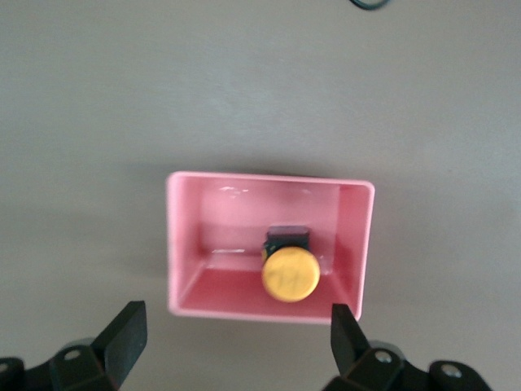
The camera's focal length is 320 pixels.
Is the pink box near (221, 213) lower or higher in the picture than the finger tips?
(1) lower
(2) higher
2

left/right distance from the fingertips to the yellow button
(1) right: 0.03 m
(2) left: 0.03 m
1

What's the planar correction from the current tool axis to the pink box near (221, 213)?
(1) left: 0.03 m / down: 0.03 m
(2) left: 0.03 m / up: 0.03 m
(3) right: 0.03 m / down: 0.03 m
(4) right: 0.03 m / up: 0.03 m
2

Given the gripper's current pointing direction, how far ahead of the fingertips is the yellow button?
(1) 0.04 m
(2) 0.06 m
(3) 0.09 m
2

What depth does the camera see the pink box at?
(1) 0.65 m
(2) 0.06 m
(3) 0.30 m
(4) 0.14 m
3

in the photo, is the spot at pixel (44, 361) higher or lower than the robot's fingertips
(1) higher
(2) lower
2

